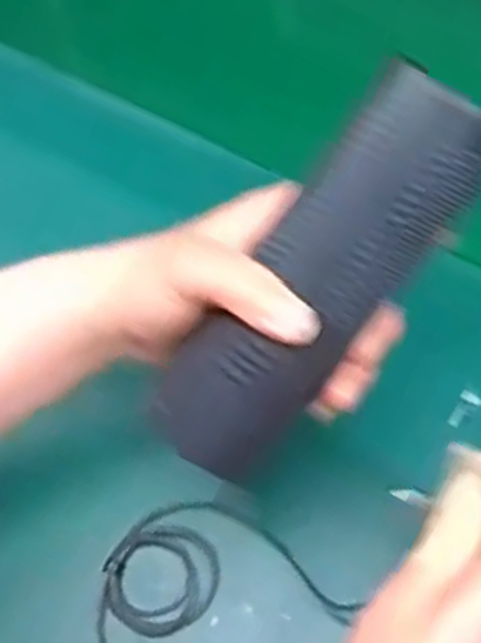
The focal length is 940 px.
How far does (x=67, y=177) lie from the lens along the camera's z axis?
57.4 centimetres

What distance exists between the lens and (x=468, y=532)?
329 millimetres

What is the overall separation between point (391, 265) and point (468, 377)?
166 mm

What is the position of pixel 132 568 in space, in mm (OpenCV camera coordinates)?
(-50, 115, 451)

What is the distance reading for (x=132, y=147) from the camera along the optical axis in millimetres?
580

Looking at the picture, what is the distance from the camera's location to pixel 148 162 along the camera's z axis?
0.582 metres

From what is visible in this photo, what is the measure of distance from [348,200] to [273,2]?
0.498 m

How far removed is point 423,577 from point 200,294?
127mm

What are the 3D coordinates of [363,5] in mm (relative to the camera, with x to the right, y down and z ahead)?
(103, -264, 774)

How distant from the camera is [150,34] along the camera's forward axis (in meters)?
0.733

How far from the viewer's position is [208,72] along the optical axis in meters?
0.760

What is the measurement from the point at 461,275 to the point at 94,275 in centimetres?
20.4

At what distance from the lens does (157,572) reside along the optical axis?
1.479 feet

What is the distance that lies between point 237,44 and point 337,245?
486 millimetres

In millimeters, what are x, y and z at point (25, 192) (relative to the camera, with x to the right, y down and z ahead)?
(-126, -77, 570)

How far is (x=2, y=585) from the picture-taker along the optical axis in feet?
1.756

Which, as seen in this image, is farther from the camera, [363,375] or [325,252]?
[363,375]

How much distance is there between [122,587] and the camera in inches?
17.69

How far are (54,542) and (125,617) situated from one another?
0.366 feet
